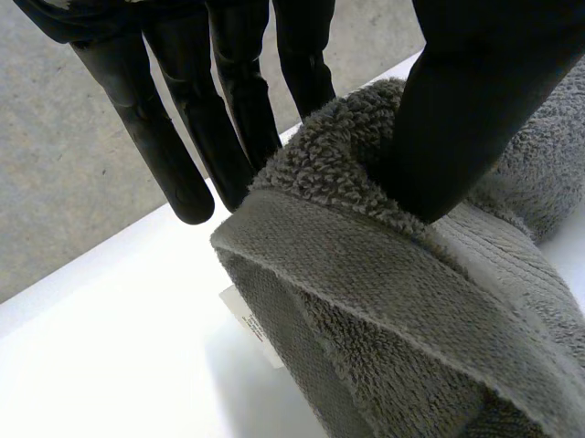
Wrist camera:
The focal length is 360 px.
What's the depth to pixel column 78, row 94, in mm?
549mm
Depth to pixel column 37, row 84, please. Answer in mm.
521mm
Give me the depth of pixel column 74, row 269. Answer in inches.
22.1in
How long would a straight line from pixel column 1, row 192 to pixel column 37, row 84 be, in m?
0.176m
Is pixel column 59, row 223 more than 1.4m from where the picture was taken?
No
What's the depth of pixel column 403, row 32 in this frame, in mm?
777mm
